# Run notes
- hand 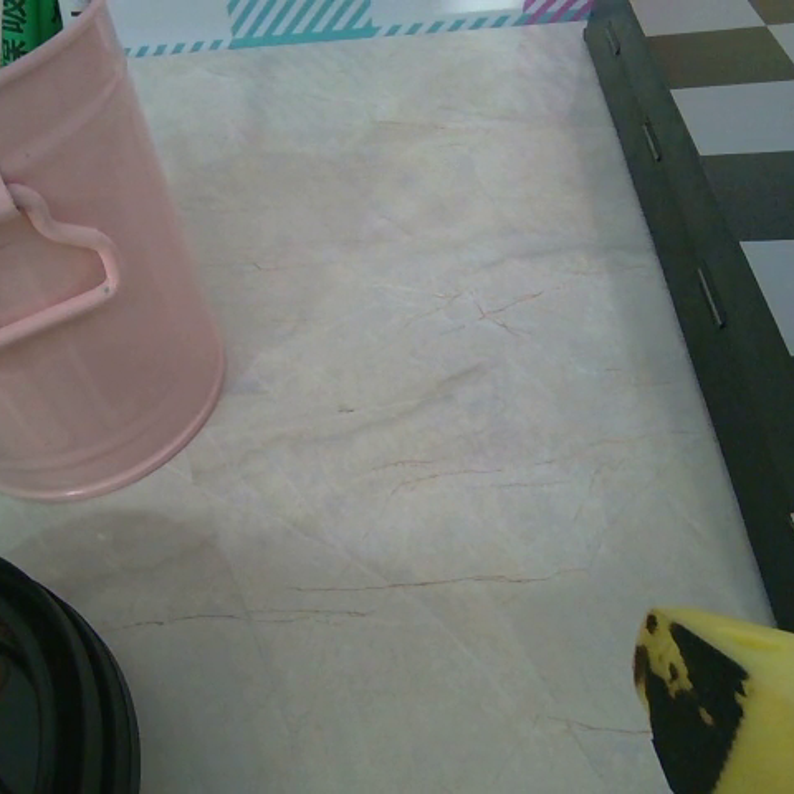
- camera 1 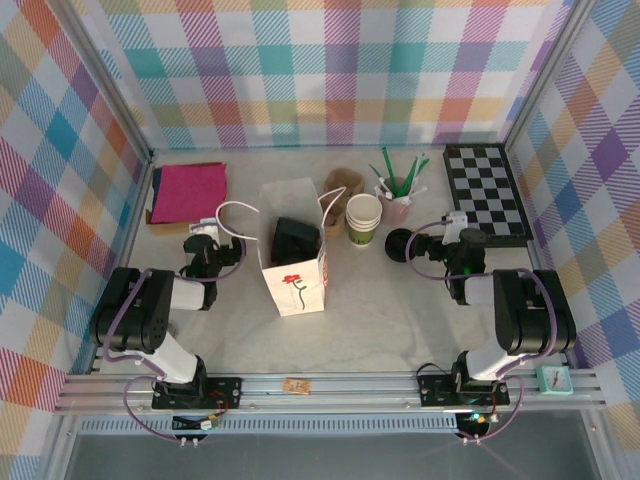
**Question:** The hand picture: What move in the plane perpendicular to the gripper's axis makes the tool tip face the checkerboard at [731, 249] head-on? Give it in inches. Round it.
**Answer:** right: 4 and up: 1

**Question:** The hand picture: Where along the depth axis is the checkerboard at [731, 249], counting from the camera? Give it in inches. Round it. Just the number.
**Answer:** 7

